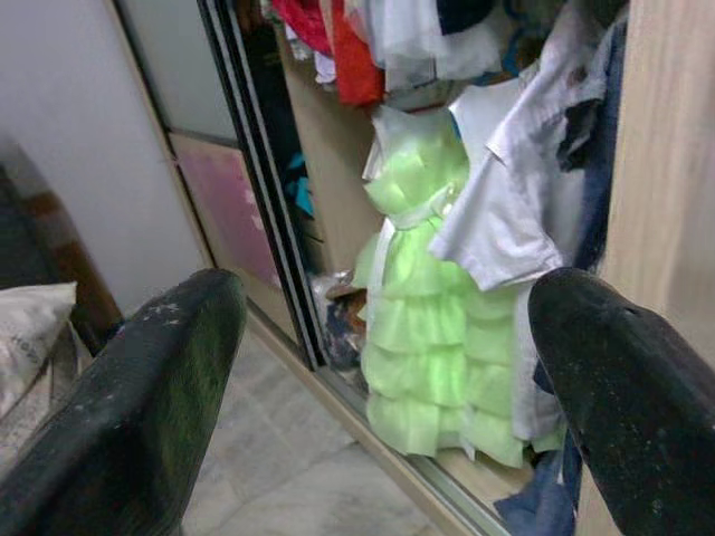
I want to know how far the green dress at (431, 335) is from the camera. I need it in millimeters. About 774 millimetres.
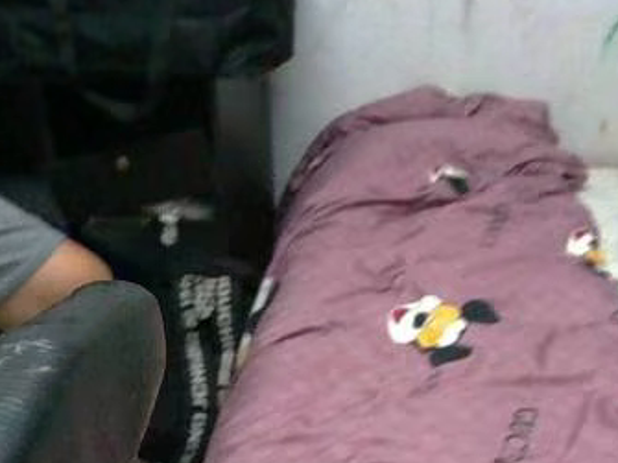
I want to know how far the spot at (54, 314) is from the camera. I need it in millimeters. About 85 millimetres.
